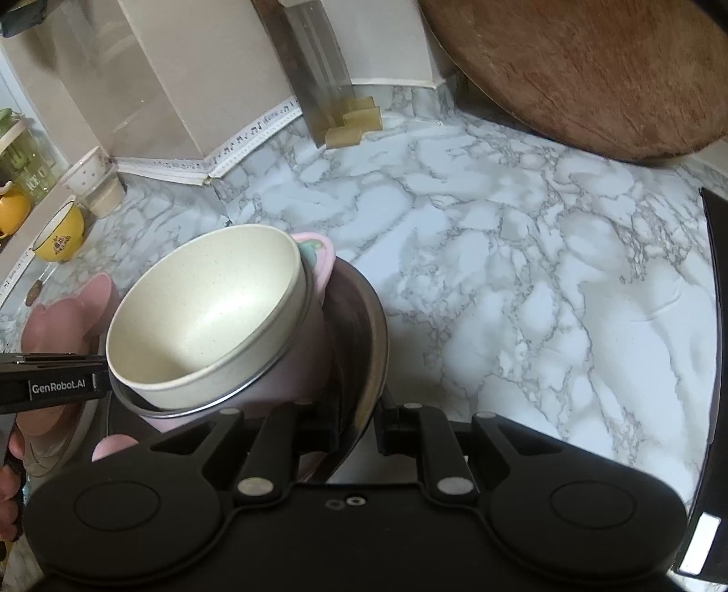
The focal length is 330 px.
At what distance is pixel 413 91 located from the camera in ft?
1.146

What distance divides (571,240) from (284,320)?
23.1 centimetres

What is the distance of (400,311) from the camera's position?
0.221m

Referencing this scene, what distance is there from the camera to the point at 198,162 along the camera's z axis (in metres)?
0.314

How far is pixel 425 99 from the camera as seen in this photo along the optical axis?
35.1 cm

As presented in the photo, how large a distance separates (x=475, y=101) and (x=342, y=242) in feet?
1.033

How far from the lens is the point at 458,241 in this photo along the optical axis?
9.70 inches

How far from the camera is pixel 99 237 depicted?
0.455 m

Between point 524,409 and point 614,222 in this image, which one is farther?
point 614,222

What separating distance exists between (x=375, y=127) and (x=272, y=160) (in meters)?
0.138

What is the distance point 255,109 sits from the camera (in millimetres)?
321

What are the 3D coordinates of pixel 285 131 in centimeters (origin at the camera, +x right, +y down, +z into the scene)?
(-8.8, -20.8, 35.2)

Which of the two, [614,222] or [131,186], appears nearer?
[614,222]

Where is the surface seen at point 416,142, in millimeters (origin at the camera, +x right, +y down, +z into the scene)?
(67, -193, 353)

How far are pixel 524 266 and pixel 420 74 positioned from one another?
28.4 centimetres

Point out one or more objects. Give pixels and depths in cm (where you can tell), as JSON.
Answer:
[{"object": "yellow cup", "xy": [62, 232]}, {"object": "cream bowl", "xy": [205, 310], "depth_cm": 16.7}, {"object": "steel column", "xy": [319, 78], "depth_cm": 34.0}, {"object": "pink bowl", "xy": [300, 364]}]

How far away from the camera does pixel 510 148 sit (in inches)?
12.31

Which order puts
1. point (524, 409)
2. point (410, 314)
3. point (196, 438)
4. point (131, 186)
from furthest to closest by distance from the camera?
point (131, 186), point (410, 314), point (524, 409), point (196, 438)
